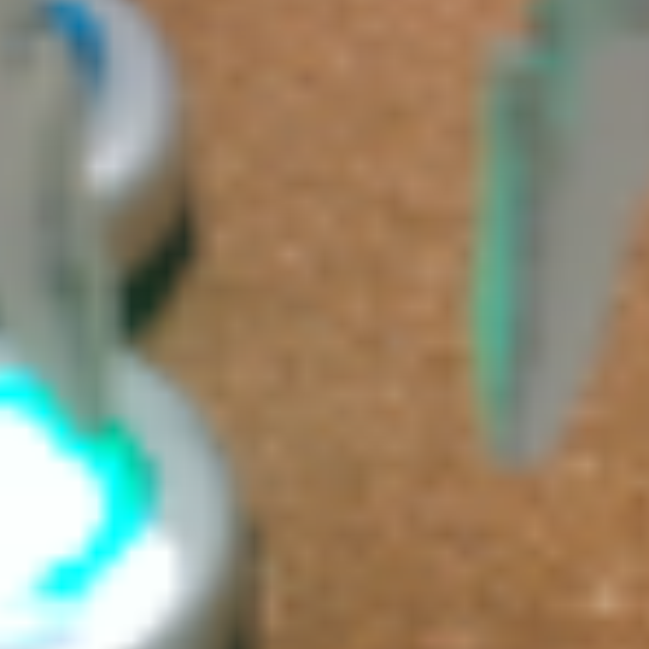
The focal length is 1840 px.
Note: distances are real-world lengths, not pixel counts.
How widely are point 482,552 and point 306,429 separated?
0.117 ft

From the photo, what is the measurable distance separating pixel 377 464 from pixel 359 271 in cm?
4.0

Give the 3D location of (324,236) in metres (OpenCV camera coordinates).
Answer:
(0.000, -0.016, 0.326)

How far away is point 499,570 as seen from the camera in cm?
28.7

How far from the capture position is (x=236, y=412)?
30.3 centimetres

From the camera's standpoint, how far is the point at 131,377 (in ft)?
0.871

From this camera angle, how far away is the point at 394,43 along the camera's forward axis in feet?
1.165

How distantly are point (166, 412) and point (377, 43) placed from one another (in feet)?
0.391

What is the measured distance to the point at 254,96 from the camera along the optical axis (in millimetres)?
346

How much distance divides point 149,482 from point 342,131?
0.360 ft

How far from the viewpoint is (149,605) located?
24.4 centimetres

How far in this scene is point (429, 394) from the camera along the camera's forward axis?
12.05 inches

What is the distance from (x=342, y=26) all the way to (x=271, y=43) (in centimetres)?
1.4

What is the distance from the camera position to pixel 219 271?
12.64 inches

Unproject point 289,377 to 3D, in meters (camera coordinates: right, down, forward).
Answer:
(-0.006, 0.009, 0.308)

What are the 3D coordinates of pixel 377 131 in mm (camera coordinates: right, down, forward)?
(10, -36, 341)

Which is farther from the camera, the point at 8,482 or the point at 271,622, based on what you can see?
the point at 271,622

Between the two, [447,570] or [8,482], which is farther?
[447,570]

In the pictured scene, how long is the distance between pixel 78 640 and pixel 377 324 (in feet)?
0.311

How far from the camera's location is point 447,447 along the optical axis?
0.984 feet
